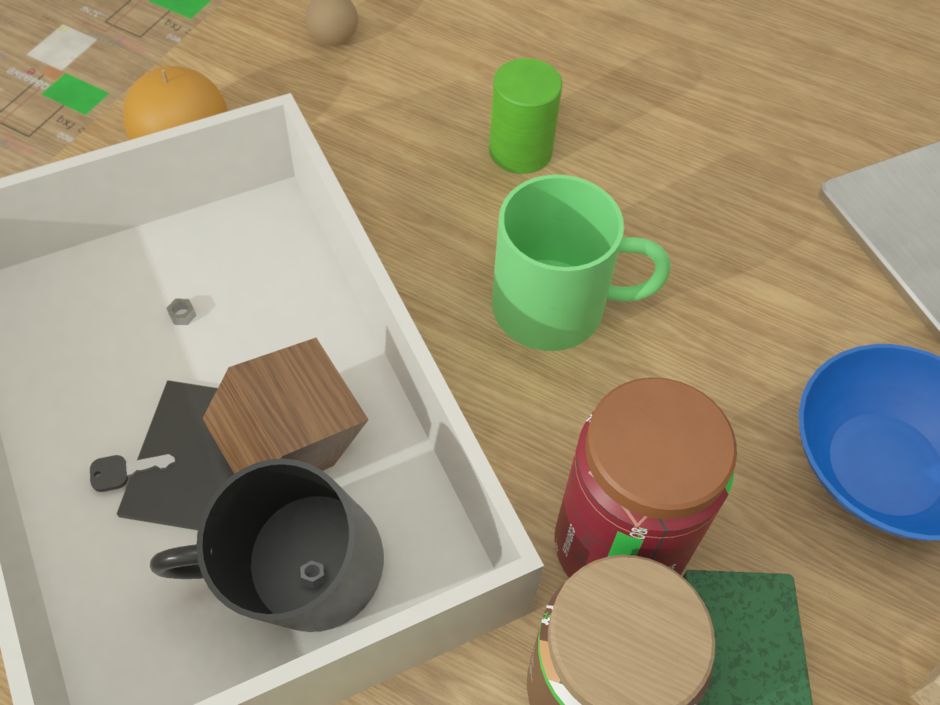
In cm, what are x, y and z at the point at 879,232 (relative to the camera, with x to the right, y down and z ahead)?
(29.9, -8.8, 73.2)

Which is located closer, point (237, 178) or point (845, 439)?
point (845, 439)

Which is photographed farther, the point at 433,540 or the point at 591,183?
the point at 591,183

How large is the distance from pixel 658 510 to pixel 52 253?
1.547 ft

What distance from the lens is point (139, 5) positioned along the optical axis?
200.6 centimetres

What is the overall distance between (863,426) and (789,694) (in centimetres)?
20.3

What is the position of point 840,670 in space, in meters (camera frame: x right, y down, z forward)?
(0.211, 0.181, 0.570)

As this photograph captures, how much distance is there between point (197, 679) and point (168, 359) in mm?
214

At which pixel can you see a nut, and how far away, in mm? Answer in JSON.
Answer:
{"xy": [310, 569], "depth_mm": 572}

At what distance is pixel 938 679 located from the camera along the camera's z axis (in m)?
0.536

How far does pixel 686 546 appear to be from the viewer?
515 millimetres

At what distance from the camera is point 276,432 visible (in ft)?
1.805

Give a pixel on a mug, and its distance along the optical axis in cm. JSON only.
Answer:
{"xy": [275, 544], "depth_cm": 58.2}

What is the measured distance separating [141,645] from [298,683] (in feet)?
0.398

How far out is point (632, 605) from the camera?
48.1cm

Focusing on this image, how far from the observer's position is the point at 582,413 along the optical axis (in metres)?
0.655

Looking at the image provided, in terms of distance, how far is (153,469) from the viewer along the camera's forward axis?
61.5cm

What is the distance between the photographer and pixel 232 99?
0.801 m

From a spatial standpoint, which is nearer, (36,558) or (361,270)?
(36,558)
